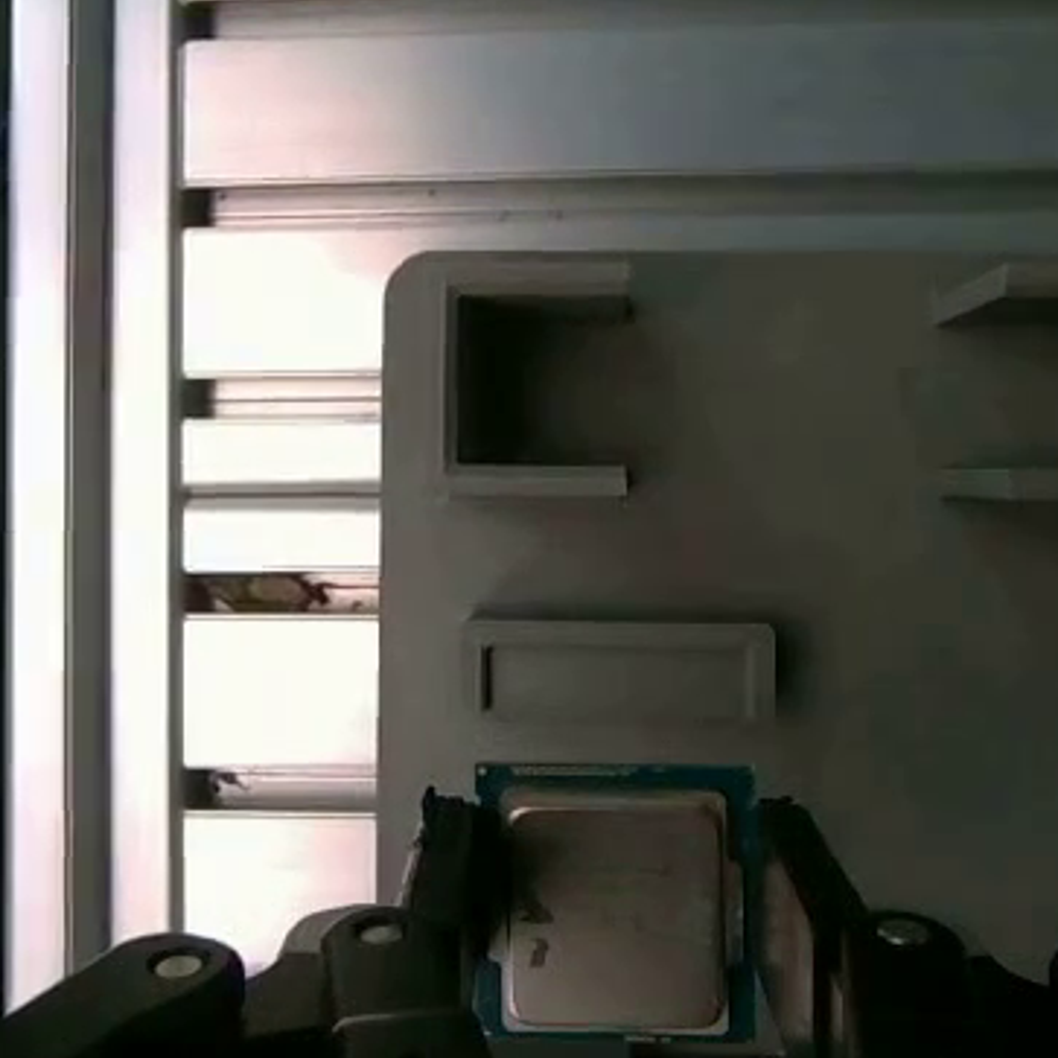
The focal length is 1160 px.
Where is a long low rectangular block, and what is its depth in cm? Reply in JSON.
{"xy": [622, 674], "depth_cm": 21.5}
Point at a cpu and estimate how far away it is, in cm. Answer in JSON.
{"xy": [616, 910], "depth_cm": 14.6}
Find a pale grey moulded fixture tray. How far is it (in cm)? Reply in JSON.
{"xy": [951, 686], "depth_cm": 22.1}
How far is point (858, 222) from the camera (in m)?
0.233
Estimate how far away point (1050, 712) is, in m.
0.220
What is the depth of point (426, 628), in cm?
22.5
